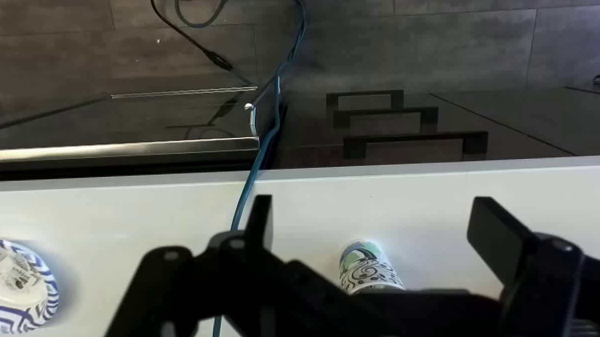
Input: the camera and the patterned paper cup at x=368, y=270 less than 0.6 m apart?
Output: Yes.
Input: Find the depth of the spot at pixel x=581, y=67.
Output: Roughly 130.1 cm.
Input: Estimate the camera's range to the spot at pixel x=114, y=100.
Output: Roughly 112.2 cm.
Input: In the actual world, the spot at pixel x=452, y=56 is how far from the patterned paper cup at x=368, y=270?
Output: Roughly 113.5 cm.
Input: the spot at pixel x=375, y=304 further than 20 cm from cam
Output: No.
